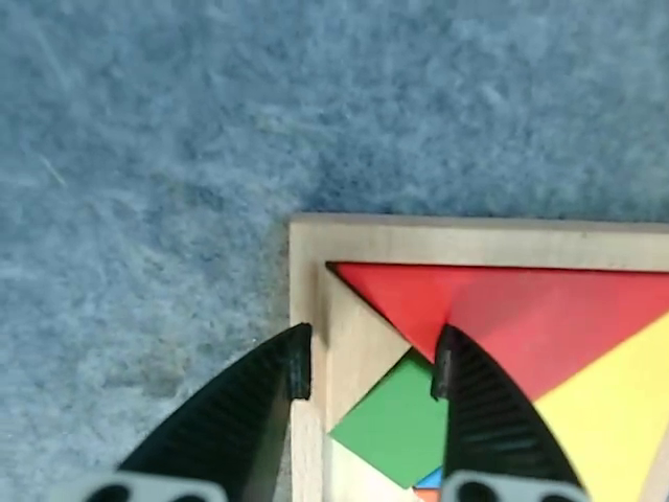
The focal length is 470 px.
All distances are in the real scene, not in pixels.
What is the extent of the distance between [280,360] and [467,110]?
7.3 cm

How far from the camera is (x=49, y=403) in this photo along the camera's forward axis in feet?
0.477

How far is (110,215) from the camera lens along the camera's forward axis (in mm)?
122

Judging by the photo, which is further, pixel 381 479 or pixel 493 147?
pixel 381 479

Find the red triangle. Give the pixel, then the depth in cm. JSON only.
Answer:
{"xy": [491, 303], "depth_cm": 12.3}

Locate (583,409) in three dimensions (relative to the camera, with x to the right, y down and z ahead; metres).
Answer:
(0.069, 0.046, 0.138)

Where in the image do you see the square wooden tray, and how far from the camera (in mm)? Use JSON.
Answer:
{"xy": [418, 237], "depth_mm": 116}

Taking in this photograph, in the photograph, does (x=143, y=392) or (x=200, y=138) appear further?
(x=143, y=392)

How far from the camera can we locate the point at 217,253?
0.126 metres

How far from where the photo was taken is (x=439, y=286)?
0.121 m

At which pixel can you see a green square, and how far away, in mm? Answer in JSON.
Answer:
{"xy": [392, 425], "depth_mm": 136}

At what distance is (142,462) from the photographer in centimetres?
7.8

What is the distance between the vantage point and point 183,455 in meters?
0.081

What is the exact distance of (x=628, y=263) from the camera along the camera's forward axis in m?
0.119

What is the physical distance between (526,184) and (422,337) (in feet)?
0.156

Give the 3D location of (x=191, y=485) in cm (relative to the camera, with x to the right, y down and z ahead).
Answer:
(-2.4, 3.7, 7.4)

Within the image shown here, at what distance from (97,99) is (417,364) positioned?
0.104 m

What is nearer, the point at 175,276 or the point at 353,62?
the point at 353,62

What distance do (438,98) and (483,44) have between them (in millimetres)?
15

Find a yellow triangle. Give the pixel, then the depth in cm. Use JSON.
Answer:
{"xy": [596, 407], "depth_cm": 13.8}

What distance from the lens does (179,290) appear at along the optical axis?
0.131 metres
